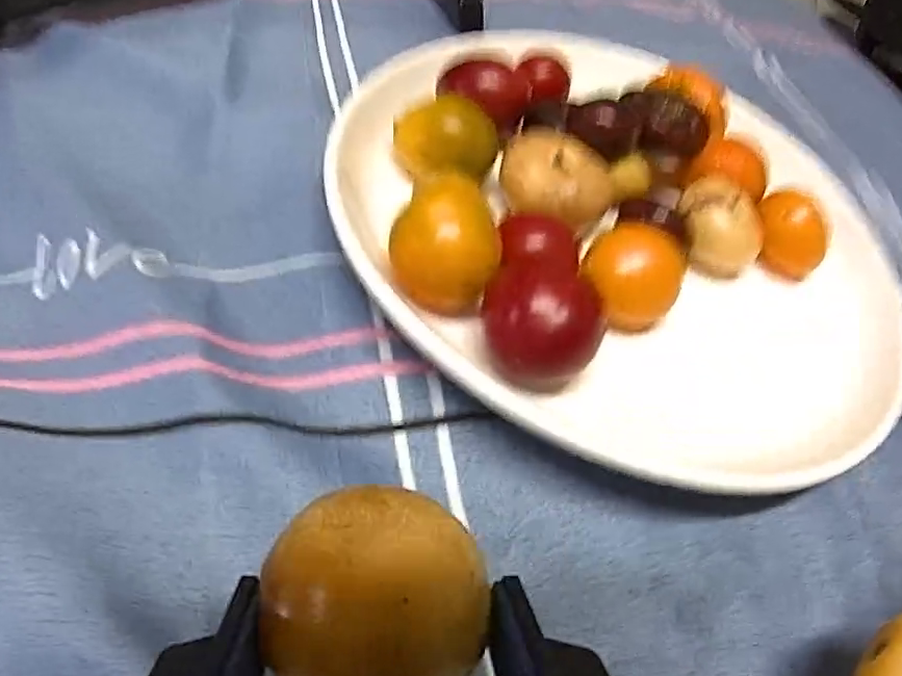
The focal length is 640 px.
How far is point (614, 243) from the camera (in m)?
0.199
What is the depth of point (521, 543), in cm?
18.4
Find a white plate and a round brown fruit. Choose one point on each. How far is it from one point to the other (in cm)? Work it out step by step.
White plate: at (767, 385), depth ≈ 21.1 cm
Round brown fruit: at (374, 582), depth ≈ 10.5 cm
Difference in the image plane ≈ 15.5 cm
Depth difference = 21.1 − 10.5 = 10.6 cm
Total distance = √(difference in the image plane² + depth difference²) = √(15.5² + 10.6²) = 18.8 cm
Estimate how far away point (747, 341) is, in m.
0.221
